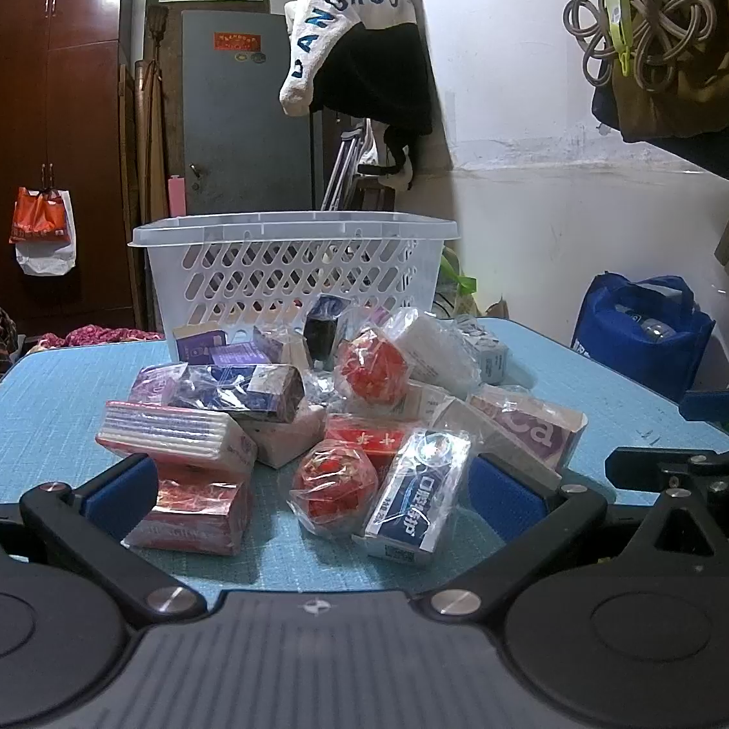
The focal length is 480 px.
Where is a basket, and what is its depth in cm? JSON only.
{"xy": [239, 273], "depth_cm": 38.6}
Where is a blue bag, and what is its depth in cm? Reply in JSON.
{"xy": [611, 337], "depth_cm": 66.8}
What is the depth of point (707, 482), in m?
0.125
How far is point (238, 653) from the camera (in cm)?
5.0
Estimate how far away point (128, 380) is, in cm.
40.4
